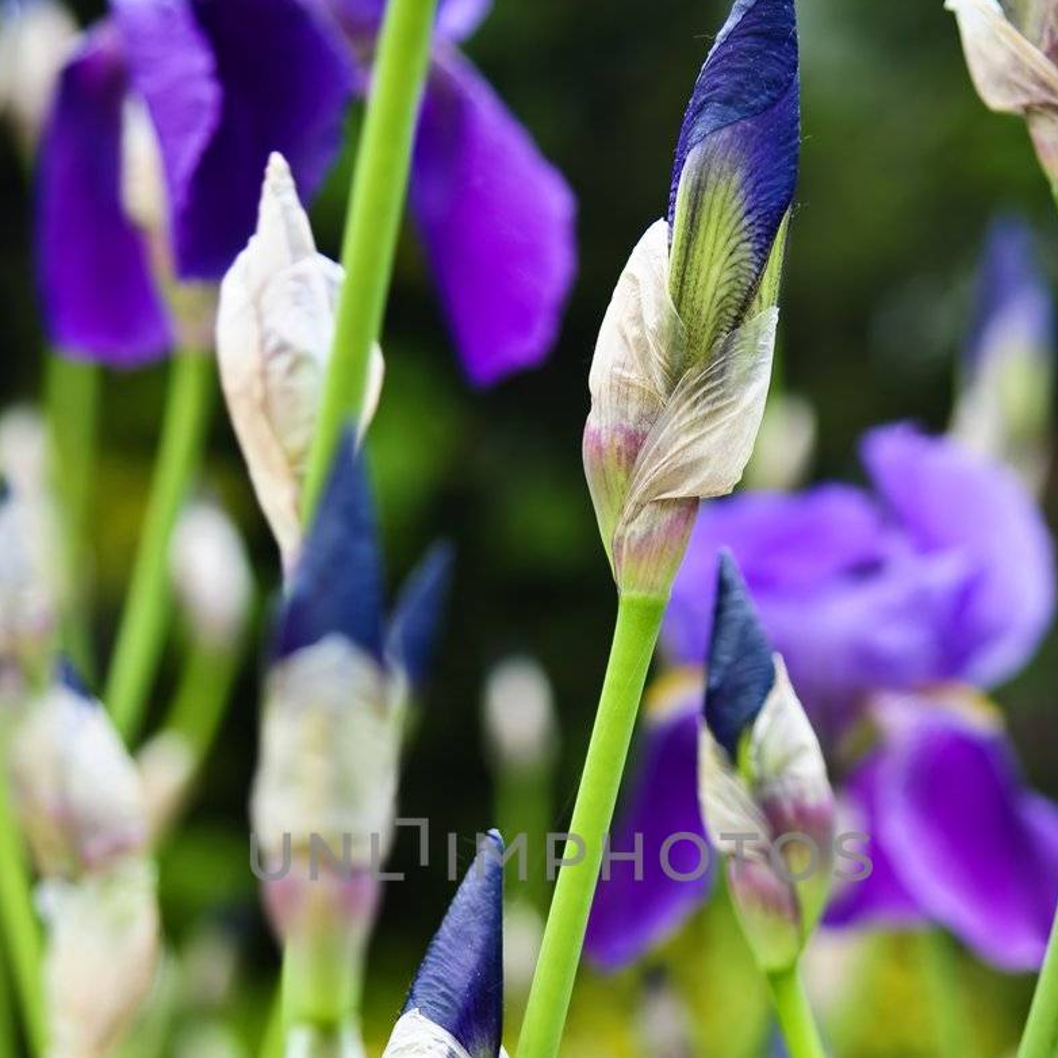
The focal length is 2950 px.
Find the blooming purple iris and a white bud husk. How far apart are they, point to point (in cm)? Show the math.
Blooming purple iris: at (870, 698), depth ≈ 57.8 cm
White bud husk: at (280, 352), depth ≈ 37.3 cm
Offset in the image plane ≈ 10.2 cm
Depth offset = 57.8 − 37.3 = 20.5 cm
Total distance = √(offset in the image plane² + depth offset²) = √(10.2² + 20.5²) = 22.9 cm
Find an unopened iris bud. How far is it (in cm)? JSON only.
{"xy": [698, 296], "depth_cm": 34.8}
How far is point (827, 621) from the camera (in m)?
0.563
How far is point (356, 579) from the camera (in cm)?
32.5
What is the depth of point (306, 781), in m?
0.334
